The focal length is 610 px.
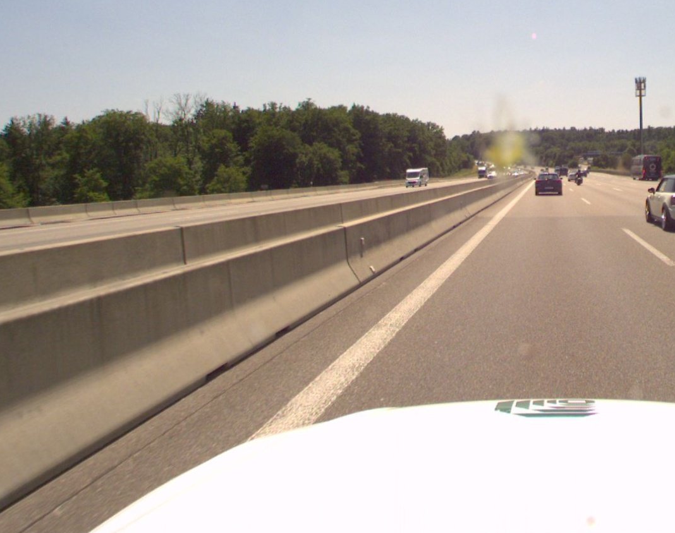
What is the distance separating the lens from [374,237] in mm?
9939

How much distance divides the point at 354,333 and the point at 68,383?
8.76ft

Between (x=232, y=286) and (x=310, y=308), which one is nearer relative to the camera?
(x=232, y=286)

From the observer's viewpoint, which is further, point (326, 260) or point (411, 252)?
point (411, 252)

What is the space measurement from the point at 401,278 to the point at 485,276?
1250mm

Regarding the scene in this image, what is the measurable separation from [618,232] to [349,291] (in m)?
8.50

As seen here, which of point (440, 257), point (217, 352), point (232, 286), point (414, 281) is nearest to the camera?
point (217, 352)

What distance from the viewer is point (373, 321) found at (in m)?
6.76

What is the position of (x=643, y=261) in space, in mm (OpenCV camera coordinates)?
(4952, 35, 9313)

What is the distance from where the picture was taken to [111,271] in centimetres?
770

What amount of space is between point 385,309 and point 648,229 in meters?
9.75

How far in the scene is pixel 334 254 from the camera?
8224 mm

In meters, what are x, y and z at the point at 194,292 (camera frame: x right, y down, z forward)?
(-1.00, 0.17, 5.38)

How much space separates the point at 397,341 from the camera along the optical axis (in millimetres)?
5914

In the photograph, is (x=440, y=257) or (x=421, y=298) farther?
(x=440, y=257)

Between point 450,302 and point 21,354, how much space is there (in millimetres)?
4519

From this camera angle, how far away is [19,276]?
6604 millimetres

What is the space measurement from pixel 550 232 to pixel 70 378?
12.3 metres

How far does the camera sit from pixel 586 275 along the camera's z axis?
848 cm

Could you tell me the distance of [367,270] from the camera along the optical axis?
8.95 metres

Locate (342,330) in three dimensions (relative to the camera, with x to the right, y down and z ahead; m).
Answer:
(0.11, 0.61, 6.50)

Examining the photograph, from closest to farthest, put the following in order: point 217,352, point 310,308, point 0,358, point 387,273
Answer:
point 0,358 → point 217,352 → point 310,308 → point 387,273

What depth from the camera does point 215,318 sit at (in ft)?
18.5
